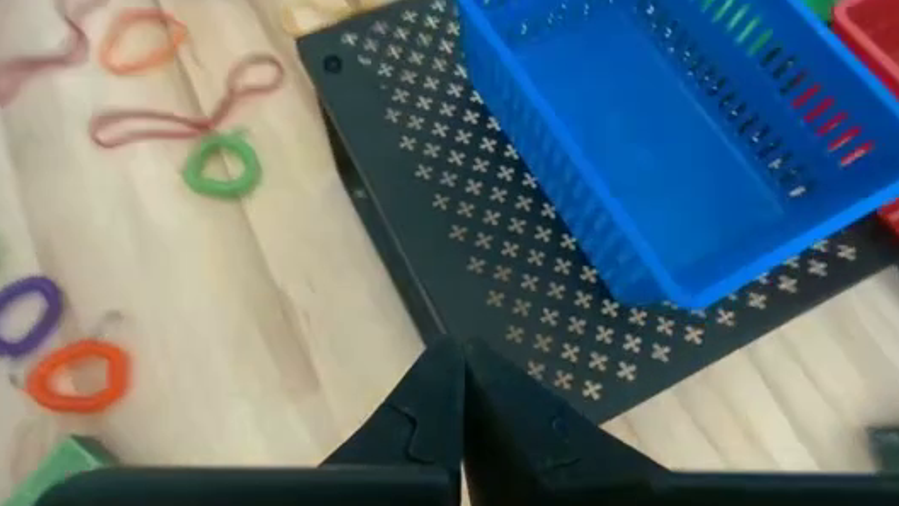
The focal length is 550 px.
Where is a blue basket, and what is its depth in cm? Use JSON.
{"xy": [715, 140], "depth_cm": 24.4}
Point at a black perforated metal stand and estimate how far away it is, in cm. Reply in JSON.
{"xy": [499, 285], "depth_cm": 22.4}
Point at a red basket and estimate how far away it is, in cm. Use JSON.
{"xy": [898, 19], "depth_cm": 23.3}
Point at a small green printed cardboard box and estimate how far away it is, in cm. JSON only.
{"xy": [80, 455], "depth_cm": 30.2}
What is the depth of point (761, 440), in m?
0.335
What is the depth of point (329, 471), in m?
0.036
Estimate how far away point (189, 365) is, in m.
0.346
